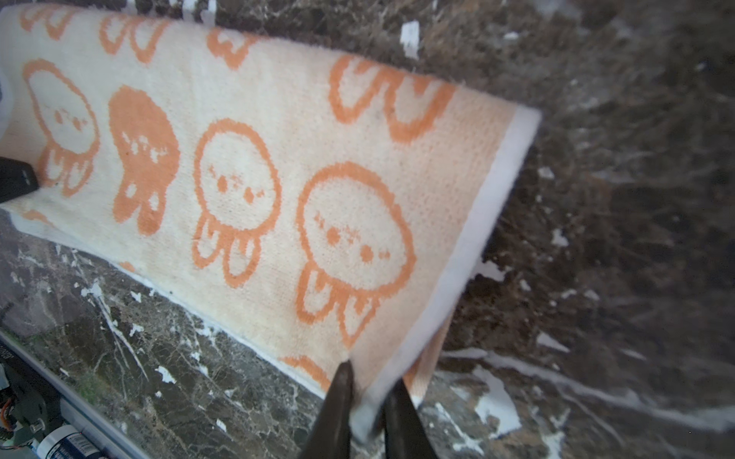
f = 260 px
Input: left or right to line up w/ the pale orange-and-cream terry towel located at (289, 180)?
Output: left
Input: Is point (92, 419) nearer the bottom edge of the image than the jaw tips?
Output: yes
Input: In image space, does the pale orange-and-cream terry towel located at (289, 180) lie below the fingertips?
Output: no
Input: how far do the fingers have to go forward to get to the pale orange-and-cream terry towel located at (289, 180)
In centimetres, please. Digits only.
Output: 3.2
